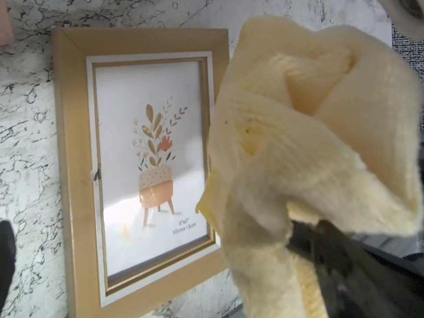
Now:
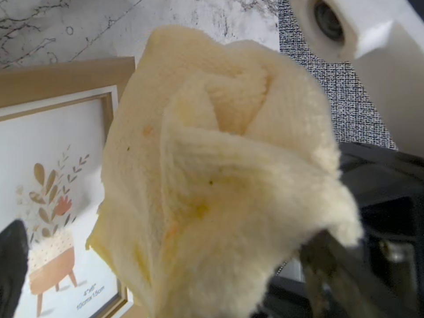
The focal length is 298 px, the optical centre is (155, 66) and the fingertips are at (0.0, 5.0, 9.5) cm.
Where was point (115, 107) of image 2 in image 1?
[210, 73]
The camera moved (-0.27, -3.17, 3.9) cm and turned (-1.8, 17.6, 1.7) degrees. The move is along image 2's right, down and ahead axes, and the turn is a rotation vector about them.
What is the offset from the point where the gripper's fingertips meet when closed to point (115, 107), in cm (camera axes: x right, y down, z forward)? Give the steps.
In image 1: (210, 73)
Lens distortion: small
Corrected for the turn = (210, 73) rotated by (1.8, -17.6, -1.7) degrees = (118, 63)
Parallax in y = 63 − 107 = -44 px
Pixels from centre = 63 − 66 = -3 px
Depth = (focal length × move down − pixels from centre × move ahead) ÷ parallax = (298 × (-3.17) − (-3) × 3.9) ÷ (-44) = (-944.66 − (-11.7)) ÷ (-44) = -932.96 ÷ (-44) = 21.2 cm
Right of the camera = (x − centre x) × depth ÷ focal length = (115 − 155) × 21.2 ÷ 298 = -2.8 cm
Down from the camera = (y − centre y) × depth ÷ focal length = (107 − 66) × 21.2 ÷ 298 = 2.9 cm
Offset = (right, down, depth) − fingertips = (-2.8, 2.9, 21.2) − (0.0, 5.0, 9.5) = (-2.8, -2.1, 11.7) cm
Between the fingers? no
